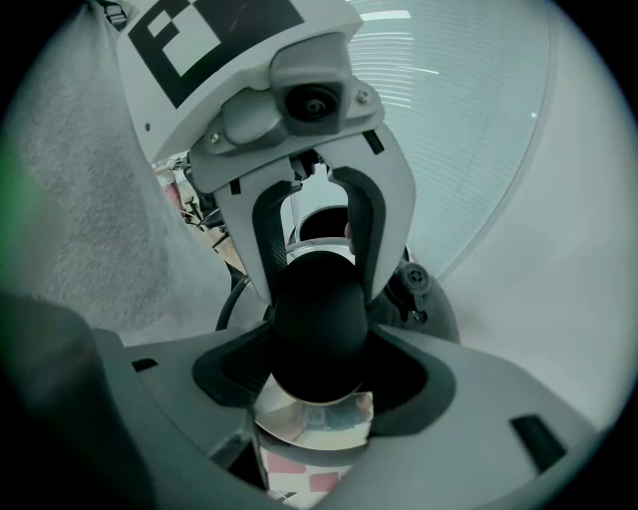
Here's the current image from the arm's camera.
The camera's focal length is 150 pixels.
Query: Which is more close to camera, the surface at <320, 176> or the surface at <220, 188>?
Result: The surface at <220, 188>
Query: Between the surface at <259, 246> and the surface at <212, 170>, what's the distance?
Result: 6.1 cm
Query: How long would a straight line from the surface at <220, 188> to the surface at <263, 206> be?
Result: 3.3 cm
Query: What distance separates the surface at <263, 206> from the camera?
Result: 9.8 cm
